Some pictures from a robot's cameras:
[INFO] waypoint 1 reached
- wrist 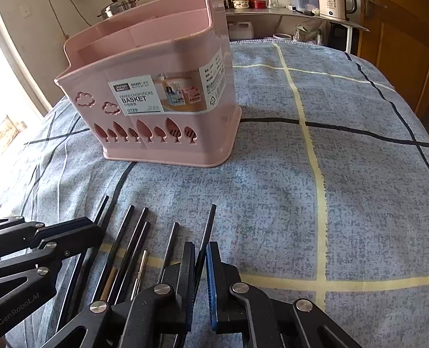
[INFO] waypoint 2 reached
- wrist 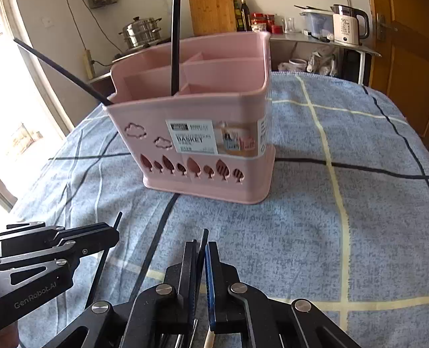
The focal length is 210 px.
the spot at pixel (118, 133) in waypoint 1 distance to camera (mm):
180
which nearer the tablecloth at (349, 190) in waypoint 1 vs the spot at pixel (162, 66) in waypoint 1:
spot at pixel (162, 66) in waypoint 1
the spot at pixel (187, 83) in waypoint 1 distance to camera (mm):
119
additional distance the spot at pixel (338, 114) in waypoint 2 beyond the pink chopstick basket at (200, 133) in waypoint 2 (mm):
129
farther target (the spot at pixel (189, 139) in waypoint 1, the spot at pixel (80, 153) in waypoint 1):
spot at pixel (80, 153) in waypoint 1
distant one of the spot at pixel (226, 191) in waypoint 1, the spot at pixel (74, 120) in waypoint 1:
spot at pixel (74, 120) in waypoint 1
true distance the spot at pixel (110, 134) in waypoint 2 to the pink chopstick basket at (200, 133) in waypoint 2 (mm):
263
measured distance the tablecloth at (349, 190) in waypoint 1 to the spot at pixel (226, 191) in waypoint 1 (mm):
100
